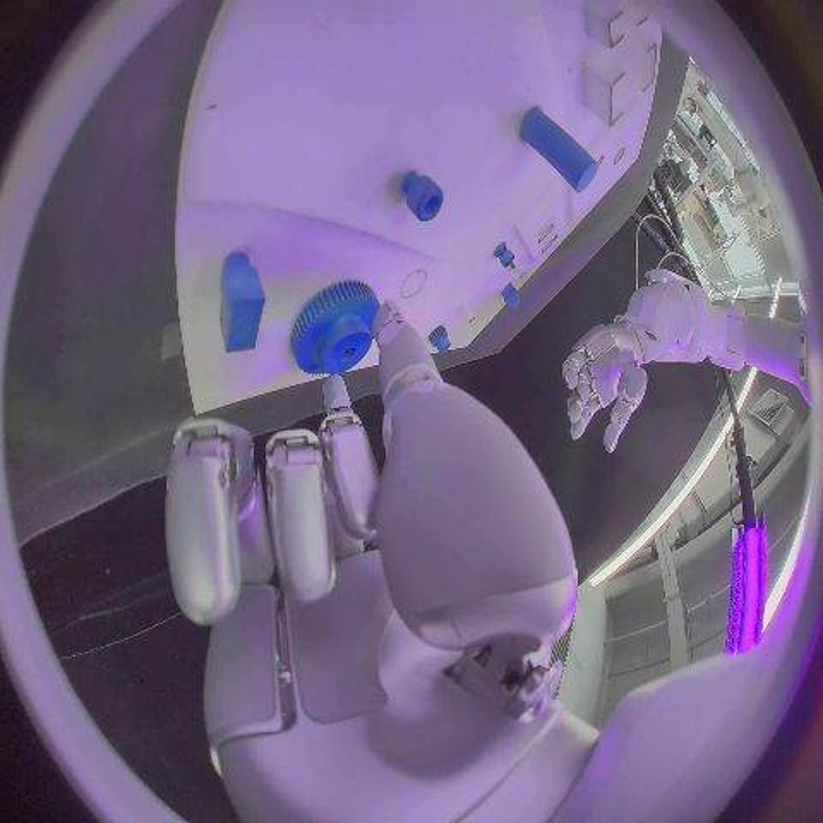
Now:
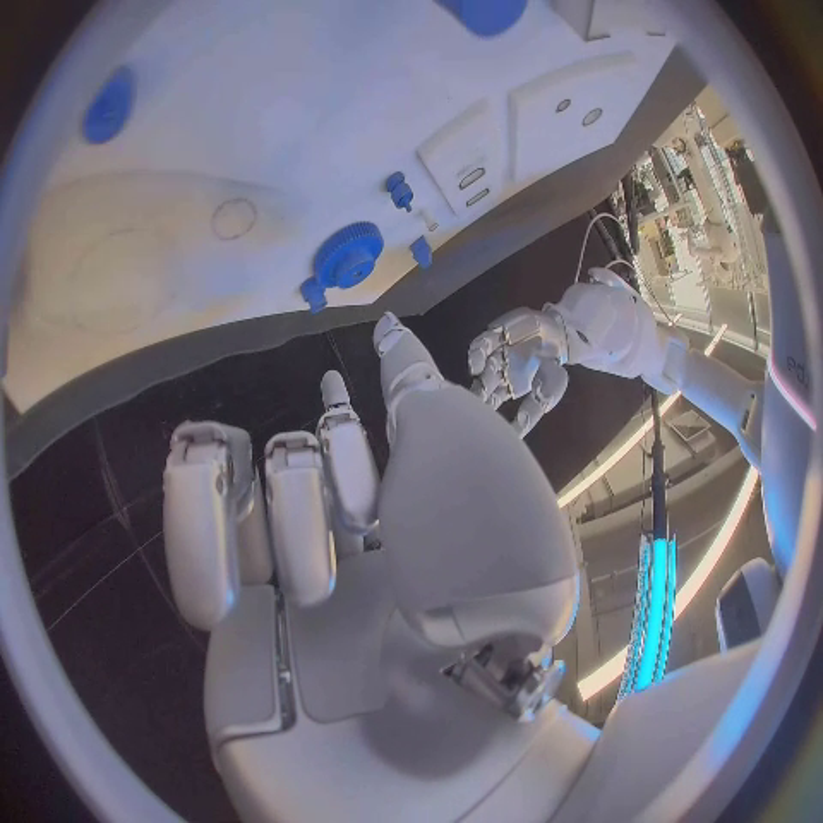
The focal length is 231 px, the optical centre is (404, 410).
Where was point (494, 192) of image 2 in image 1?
[560, 235]
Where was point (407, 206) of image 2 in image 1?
[511, 265]
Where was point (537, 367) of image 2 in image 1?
[619, 374]
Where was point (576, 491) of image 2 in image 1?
[667, 513]
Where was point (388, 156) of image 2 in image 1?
[498, 233]
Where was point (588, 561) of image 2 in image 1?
[684, 590]
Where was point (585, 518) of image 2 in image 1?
[679, 543]
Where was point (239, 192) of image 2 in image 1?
[418, 264]
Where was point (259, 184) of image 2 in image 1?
[430, 258]
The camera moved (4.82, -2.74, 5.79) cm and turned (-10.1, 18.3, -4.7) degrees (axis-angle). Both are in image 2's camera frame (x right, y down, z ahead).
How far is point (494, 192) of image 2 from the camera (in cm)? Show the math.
In image 1: (560, 235)
Lens distortion: too large to triangulate
Estimated depth: about 18.8 cm
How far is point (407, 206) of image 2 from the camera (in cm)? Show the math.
In image 1: (511, 265)
Lens distortion: too large to triangulate
Estimated depth: about 13.2 cm
